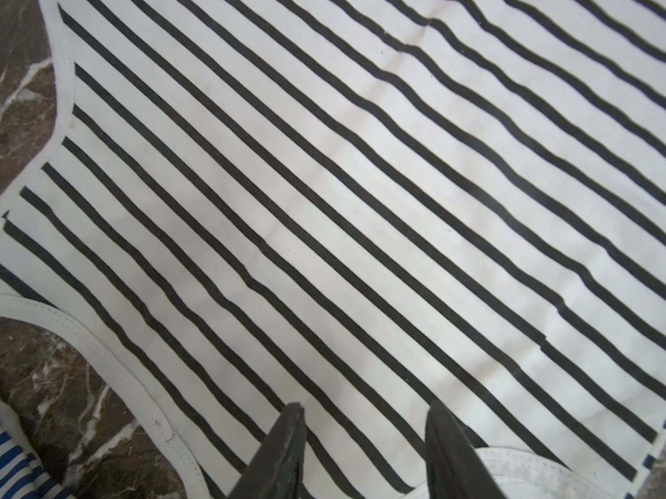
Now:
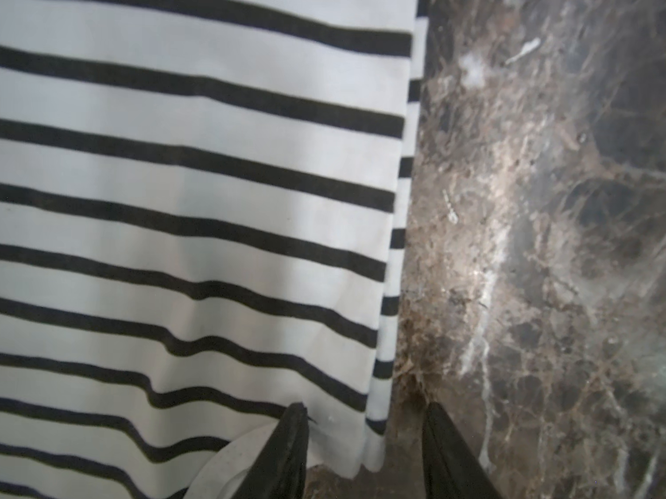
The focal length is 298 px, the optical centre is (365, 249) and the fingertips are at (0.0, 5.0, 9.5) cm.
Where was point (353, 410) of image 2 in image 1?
[625, 479]
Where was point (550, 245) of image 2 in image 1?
out of view
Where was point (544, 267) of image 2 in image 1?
out of view
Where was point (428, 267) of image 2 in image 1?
out of view
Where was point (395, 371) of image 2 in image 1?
[656, 463]
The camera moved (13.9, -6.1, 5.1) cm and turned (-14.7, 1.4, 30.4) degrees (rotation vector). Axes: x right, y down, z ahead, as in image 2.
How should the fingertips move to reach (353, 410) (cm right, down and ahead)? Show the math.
Same point in image 1: (625, 479)
Lens distortion: small
Corrected for the turn = (625, 479) rotated by (14.7, -1.4, -30.4) degrees = (643, 240)
Shift in x = 643 - 353 = 290 px
Pixels from centre = 643 - 365 = 278 px
Depth = (focal length * move right - pixels from centre * move ahead) / shift = (298 * 13.9 - 278 * 5.1) / 290 = (4142.2 - 1417.8) / 290 = 2724.4 / 290 = 9.4 cm
Right of the camera ~ -0.4 cm
Down from the camera ~ 4.8 cm
From the fingertips = (right, down, depth) - fingertips = (-0.4, 4.8, 9.4) - (0.0, 5.0, 9.5) = (-0.4, -0.2, -0.1) cm
Would closing now pinch that exact spot? yes
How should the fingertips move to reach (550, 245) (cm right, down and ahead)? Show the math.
Same point in image 1: out of view, so can't triangulate
Depth by eye ~ 8.8 cm
Right of the camera = (x - centre x) * depth / focal length = (550 - 365) * 8.8 / 298 = 5.5 cm
Down from the camera = (y - centre y) * depth / focal length = (245 - 249) * 8.8 / 298 = -0.1 cm
From the fingertips = (right, down, depth) - fingertips = (5.5, -0.1, 8.8) - (0.0, 5.0, 9.5) = (5.5, -5.1, -0.7) cm
Would closing now pinch that exact spot? no
